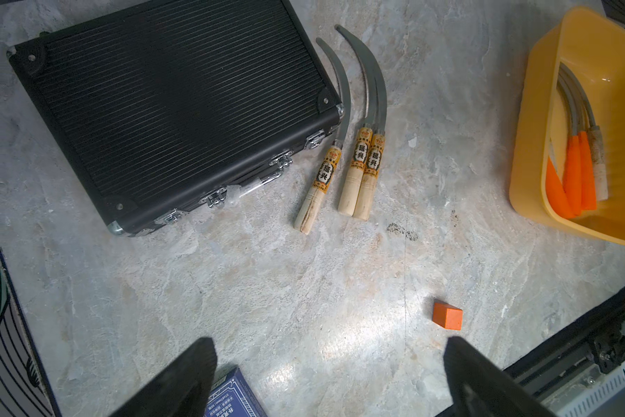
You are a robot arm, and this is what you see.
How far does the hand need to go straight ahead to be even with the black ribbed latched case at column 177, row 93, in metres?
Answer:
~0.228 metres
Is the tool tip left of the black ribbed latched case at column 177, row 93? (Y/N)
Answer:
N
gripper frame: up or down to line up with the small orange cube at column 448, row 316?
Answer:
down
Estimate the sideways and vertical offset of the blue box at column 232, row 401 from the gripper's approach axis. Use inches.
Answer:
4.8 inches to the left; 9.6 inches down
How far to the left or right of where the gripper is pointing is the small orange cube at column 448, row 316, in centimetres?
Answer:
18.1 centimetres to the right
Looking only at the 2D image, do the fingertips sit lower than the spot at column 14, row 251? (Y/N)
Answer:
Y
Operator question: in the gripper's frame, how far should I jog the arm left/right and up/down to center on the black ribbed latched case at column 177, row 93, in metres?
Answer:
0.170 metres to the left; 0.082 metres up
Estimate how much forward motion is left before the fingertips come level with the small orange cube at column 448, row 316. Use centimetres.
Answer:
~18.8 centimetres
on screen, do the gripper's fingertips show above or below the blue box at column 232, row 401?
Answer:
above
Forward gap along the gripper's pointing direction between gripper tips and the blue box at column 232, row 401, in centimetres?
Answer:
~10.0 centimetres
